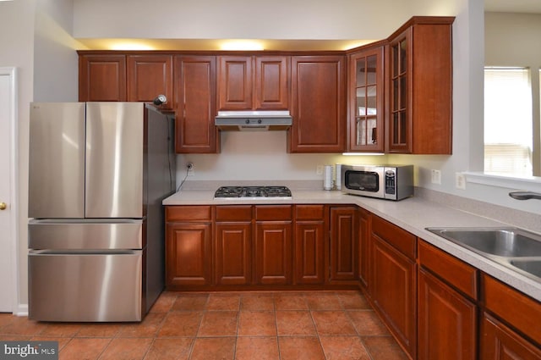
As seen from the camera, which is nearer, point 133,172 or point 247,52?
point 133,172

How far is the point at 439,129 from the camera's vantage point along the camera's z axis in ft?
7.45

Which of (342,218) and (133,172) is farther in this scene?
(342,218)

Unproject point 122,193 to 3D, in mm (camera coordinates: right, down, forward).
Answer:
(-1154, 105, 2332)

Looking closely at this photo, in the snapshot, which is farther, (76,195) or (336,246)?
(336,246)

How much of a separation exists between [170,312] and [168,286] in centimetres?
34

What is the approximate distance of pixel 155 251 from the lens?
2619 mm

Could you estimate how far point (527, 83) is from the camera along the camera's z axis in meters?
3.01

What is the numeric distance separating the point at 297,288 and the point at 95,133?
219 centimetres

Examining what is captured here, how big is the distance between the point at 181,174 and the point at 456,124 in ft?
8.73

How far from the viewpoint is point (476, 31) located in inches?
81.8

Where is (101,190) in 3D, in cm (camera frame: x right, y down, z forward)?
(-131, 8, 232)

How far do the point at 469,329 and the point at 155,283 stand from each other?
2.32 metres

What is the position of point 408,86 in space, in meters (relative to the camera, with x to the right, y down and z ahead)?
(1.06, -0.71, 2.30)

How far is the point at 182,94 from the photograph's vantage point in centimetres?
301

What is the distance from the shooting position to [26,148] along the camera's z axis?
2430mm

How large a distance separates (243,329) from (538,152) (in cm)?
328

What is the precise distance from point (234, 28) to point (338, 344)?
9.65 feet

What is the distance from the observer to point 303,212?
2795 millimetres

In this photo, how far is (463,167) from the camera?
215 centimetres

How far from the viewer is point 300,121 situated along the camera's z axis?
3.06 metres
